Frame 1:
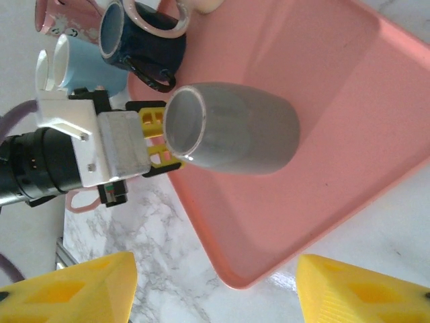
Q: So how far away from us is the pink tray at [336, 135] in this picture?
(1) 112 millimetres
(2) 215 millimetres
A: 2
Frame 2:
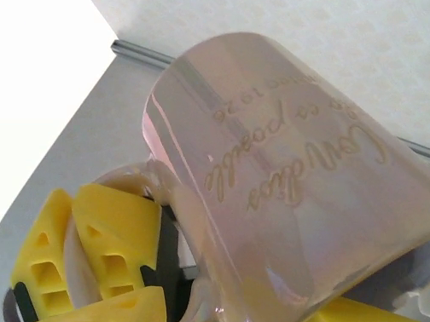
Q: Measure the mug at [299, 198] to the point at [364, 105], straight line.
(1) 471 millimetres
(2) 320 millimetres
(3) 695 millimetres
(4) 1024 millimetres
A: 3
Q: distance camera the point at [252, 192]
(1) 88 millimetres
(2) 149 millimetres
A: 1
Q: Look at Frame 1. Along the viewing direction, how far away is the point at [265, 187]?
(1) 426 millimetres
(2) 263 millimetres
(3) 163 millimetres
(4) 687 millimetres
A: 2
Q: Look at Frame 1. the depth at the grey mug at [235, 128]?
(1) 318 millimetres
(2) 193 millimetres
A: 2
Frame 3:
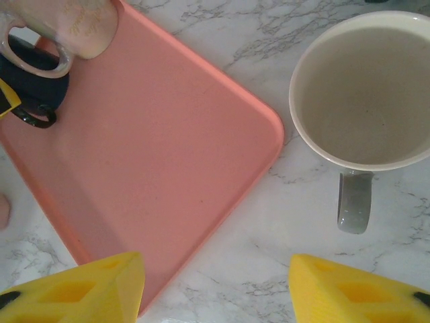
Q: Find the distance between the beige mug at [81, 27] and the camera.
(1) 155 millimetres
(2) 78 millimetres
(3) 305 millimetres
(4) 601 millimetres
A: 3
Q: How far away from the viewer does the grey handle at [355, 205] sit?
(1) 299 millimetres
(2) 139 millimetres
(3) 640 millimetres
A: 2
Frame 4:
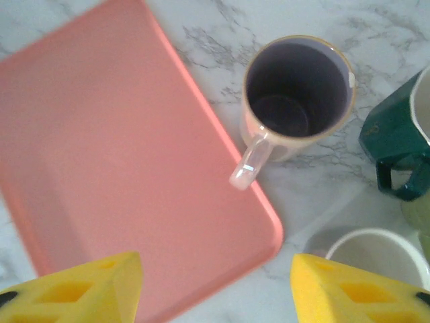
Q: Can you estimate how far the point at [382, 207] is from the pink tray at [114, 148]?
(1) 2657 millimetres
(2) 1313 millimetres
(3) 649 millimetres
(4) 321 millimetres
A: 4
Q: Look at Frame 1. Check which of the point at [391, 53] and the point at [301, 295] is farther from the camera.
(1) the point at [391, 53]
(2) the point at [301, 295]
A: 1
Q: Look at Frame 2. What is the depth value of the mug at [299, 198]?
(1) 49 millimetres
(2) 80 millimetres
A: 2
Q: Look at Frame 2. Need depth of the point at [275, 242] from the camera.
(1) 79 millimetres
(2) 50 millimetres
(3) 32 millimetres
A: 1
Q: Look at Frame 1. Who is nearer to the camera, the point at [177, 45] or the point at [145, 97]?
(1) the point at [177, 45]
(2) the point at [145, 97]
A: 1
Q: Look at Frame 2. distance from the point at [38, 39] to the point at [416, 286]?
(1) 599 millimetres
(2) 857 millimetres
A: 2
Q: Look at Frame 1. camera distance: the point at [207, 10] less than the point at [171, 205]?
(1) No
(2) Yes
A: 2
